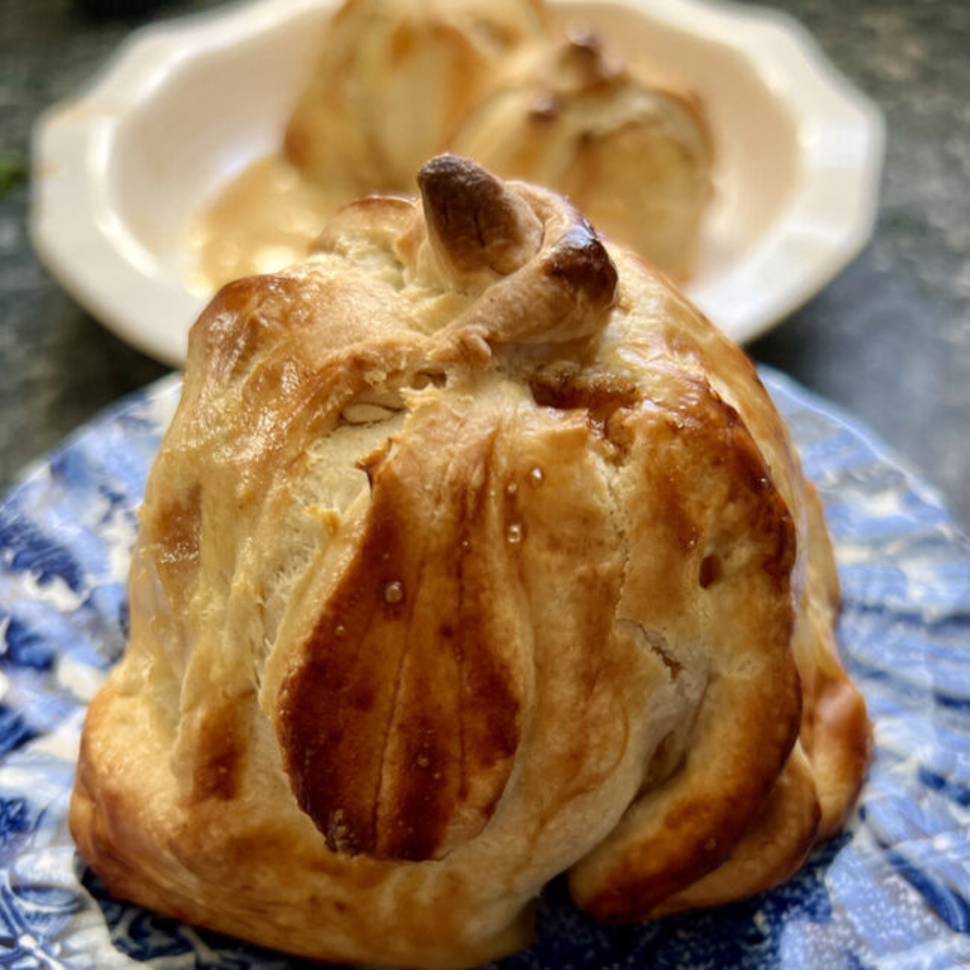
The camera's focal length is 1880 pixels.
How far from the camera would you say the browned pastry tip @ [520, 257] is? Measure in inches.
9.2 inches.
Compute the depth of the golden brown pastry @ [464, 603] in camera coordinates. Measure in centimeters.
22.1 centimeters.
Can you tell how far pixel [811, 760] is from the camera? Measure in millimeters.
254 millimeters.
